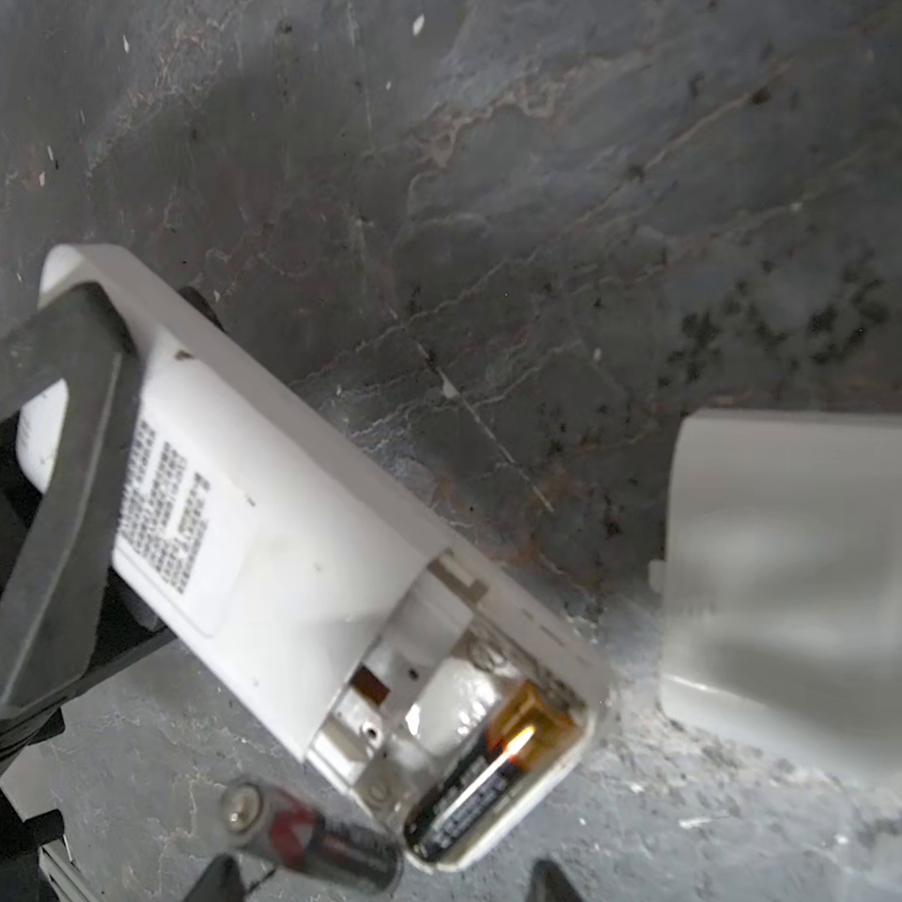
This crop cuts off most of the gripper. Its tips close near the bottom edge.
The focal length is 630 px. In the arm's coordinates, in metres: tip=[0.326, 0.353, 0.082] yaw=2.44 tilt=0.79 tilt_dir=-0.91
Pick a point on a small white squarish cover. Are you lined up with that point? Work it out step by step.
Small white squarish cover: at (815, 506)
Spot straight below the gripper: (455, 818)
Error right in the picture ≈ 0.036 m
Error up in the picture ≈ 0.051 m
Picture right, in the arm's axes = (cos(yaw), sin(yaw)) = (cos(2.44), sin(2.44)) = (-0.764, 0.645)
Picture up, in the arm's axes = (-sin(yaw), cos(yaw)) = (-0.645, -0.764)
Move = error right · picture right + error up · picture up = 0.036 · (-0.764, 0.645) + 0.051 · (-0.645, -0.764) = (-0.060, -0.016) m
Target = tip + move = (0.326, 0.353) + (-0.060, -0.016) = (0.266, 0.337) m
Length of the move = √((-0.060)² + (-0.016)²) = 0.062 m
Lined up (within 0.02 m)? 0.062 ≥ 0.02, so no
